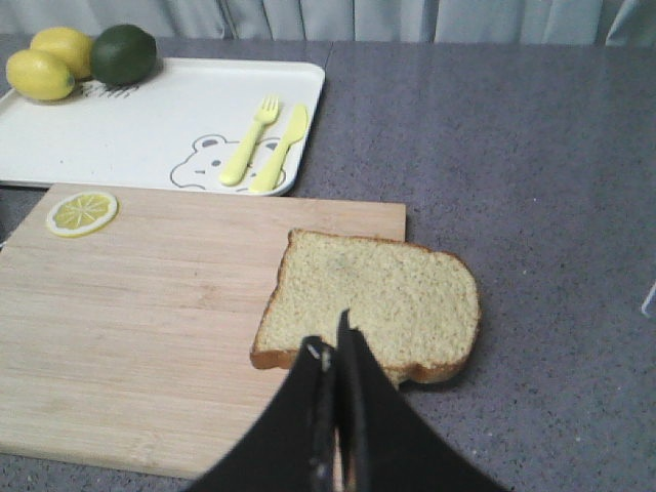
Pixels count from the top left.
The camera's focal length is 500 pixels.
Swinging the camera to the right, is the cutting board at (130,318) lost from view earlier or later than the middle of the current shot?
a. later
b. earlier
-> b
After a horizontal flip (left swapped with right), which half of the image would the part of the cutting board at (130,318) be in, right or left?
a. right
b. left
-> a
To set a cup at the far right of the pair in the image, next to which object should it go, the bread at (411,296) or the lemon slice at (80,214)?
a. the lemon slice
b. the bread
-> b
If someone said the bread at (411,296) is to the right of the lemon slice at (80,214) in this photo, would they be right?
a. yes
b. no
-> a
